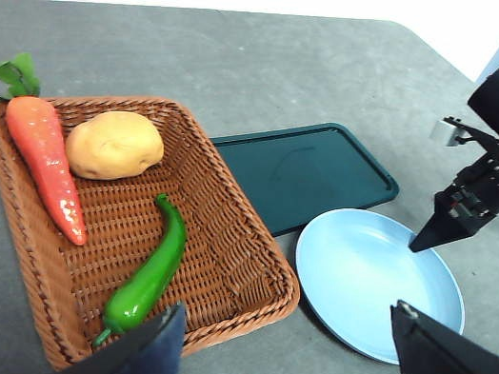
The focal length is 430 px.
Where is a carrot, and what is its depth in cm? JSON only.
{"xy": [31, 119], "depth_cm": 38.1}
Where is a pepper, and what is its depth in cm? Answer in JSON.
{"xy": [133, 300], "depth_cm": 33.8}
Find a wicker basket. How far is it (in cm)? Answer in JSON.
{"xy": [235, 281], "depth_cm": 41.3}
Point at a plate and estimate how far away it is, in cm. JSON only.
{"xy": [357, 265], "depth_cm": 50.4}
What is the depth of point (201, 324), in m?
0.381
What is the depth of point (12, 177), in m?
0.351
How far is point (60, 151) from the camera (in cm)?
39.2
